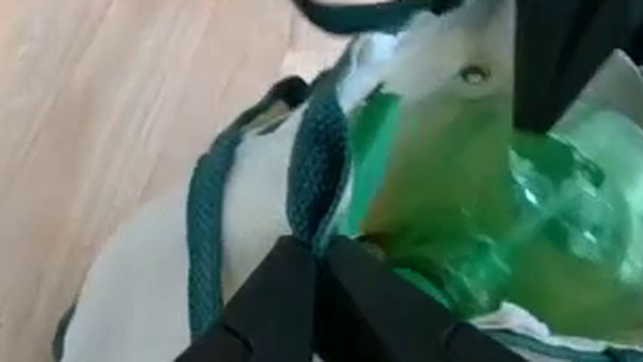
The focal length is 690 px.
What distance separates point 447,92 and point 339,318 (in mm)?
108

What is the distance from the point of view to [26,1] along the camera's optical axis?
0.897 ft

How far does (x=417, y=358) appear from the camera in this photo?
0.225ft

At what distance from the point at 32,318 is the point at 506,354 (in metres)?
0.18

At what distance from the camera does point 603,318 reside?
0.637 feet

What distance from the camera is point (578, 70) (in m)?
0.19

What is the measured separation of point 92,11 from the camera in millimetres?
295

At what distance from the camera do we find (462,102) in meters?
0.19

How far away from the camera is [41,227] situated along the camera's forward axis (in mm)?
229

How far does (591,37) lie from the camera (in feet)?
0.62

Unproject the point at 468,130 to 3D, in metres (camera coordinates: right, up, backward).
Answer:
(0.039, 0.014, -0.188)

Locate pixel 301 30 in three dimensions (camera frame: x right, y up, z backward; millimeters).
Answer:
(-13, 87, -395)

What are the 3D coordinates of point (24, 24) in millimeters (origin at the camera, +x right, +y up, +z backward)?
(-122, 64, -266)

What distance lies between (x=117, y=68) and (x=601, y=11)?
0.19 metres

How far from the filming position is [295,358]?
0.07m

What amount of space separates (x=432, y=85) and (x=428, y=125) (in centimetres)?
1.0

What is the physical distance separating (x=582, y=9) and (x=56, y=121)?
0.606 feet
